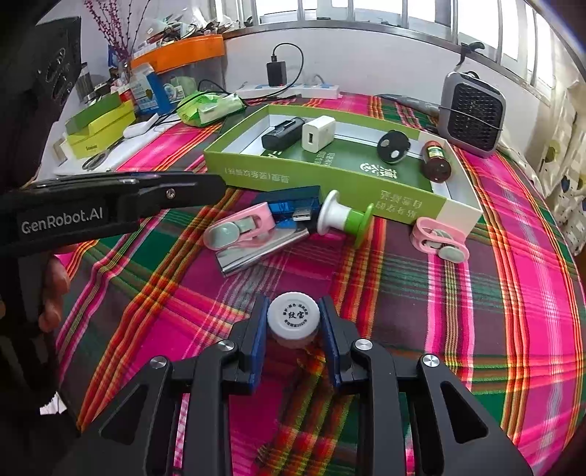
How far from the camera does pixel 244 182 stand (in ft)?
0.624

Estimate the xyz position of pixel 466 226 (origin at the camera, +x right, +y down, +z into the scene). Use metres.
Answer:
(0.141, -0.015, 0.142)

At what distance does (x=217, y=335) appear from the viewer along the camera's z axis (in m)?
0.120

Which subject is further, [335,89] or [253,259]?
[335,89]

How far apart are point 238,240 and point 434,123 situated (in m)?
0.464

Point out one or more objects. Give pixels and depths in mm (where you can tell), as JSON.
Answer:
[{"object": "silver plate", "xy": [260, 249], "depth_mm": 150}, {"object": "plaid table", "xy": [512, 293]}, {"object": "pink clip", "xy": [238, 229], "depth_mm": 146}, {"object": "small jar", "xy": [293, 322], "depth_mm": 106}, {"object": "white-and-green spool", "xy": [344, 218], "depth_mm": 145}, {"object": "blue USB reader", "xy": [289, 207], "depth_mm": 159}]

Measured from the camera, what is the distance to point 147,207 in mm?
80

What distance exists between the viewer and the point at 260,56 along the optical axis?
49.1cm

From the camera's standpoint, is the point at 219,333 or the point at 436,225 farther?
the point at 436,225

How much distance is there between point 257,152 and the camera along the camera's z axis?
0.237 metres

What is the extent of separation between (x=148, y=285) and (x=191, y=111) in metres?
0.361

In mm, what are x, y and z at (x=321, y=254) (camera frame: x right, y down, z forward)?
(21, 6, 155)

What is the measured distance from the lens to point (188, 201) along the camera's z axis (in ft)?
0.356

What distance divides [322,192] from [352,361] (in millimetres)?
128

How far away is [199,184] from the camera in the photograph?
0.112m

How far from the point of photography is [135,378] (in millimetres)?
53

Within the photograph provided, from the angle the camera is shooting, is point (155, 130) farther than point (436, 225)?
Yes

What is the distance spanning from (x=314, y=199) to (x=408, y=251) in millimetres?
80
